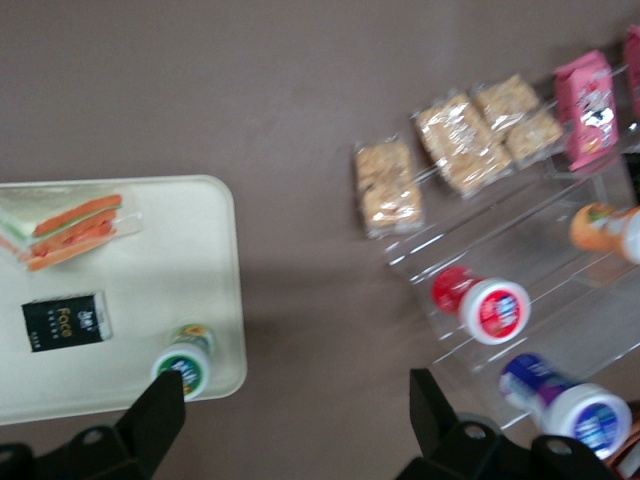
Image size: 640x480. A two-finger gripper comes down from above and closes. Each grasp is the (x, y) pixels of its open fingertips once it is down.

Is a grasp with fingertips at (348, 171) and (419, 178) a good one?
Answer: Yes

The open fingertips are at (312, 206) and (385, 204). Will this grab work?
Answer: No

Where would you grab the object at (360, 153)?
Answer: [[349, 187], [420, 184]]

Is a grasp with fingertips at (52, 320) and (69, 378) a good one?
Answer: No

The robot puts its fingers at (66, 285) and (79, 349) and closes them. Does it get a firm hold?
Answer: Yes

